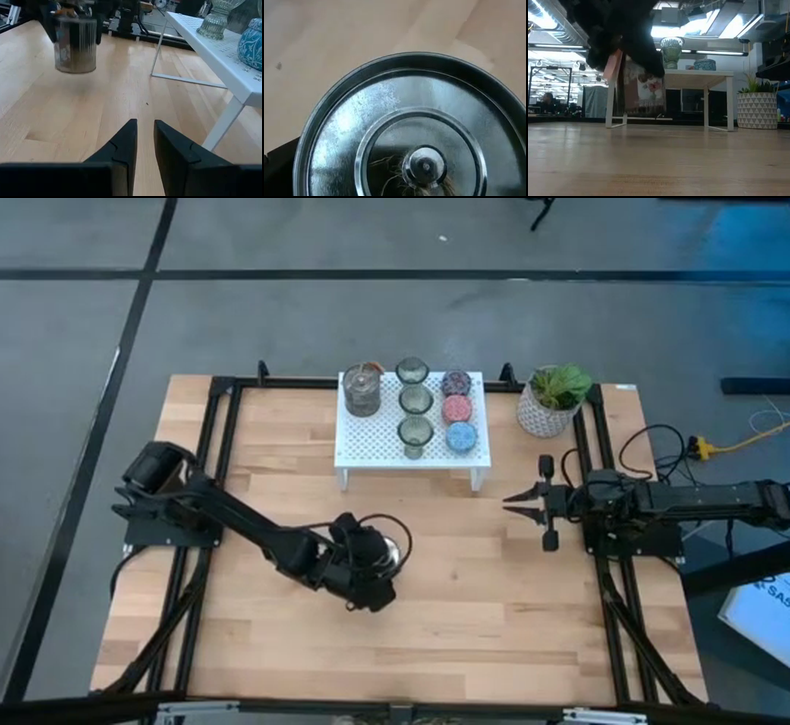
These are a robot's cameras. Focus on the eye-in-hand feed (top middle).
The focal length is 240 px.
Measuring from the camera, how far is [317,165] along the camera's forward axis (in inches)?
3.00

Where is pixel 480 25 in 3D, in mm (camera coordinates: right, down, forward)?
(96, -82, 267)

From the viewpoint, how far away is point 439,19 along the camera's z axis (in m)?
0.267

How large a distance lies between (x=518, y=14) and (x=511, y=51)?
0.195 ft

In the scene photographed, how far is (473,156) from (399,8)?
227 millimetres

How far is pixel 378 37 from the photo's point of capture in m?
0.250

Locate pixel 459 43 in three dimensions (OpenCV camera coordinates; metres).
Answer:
(0.069, -0.058, 0.254)

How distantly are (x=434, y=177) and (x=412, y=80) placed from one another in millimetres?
36

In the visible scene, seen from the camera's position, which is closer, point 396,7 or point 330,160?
point 330,160

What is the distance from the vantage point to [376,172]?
2.99 inches

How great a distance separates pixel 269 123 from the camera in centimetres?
20.0

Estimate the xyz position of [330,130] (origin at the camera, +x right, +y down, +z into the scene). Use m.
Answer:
(-0.022, 0.011, 0.081)

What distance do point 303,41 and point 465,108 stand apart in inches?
8.08

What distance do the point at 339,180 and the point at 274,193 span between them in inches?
0.76

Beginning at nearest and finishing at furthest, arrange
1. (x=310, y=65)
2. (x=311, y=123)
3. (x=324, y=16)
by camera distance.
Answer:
1. (x=311, y=123)
2. (x=310, y=65)
3. (x=324, y=16)

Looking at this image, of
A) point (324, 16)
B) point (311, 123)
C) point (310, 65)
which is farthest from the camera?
point (324, 16)

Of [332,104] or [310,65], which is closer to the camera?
[332,104]

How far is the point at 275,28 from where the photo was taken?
246mm

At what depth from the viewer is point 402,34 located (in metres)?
0.254

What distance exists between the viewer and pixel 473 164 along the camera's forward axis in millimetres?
81

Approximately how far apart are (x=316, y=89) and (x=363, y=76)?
14.5 cm

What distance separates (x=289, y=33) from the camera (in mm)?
245
